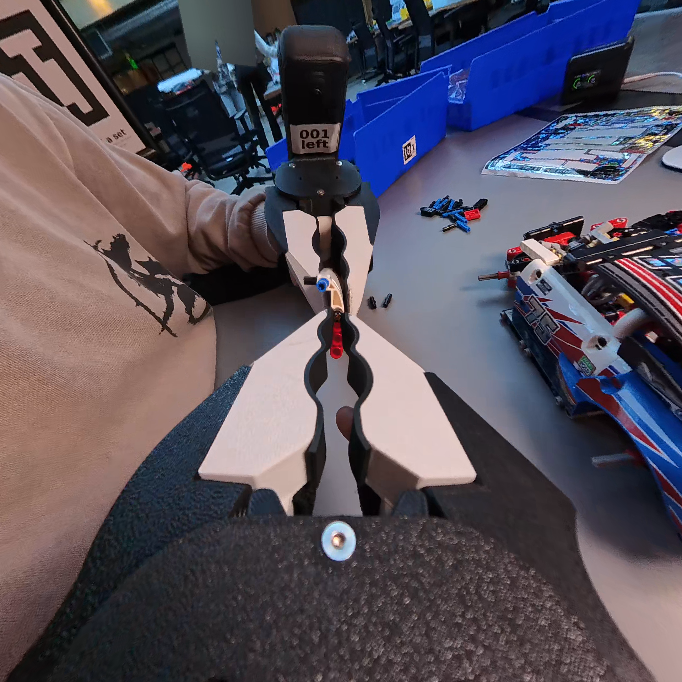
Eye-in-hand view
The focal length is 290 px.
(1) Which of the part-built race car at (590, 332) and point (301, 399) is at the greater distance from the camera? Tell me briefly.
Solution: The part-built race car at (590, 332) is further.
(2) In terms of distance from the camera, does point (286, 199) exceed the booklet at (586, 147)?
Solution: no
(3) What's the straight distance from the part-built race car at (590, 332) over to the blue pin at (322, 285)? Tell me briefly.
Solution: roughly 14.8 cm
(4) Does the gap between the lens and point (75, 494) exceed 9 cm?
Solution: yes
(5) What's the spatial distance between point (654, 592) and the booklet at (586, 147)? Tell me briefly.
Solution: roughly 45.4 cm
(6) Compared to point (654, 592), how much farther from the lens is point (124, 307)? Tell me briefly.
Solution: About 13.0 cm further away.
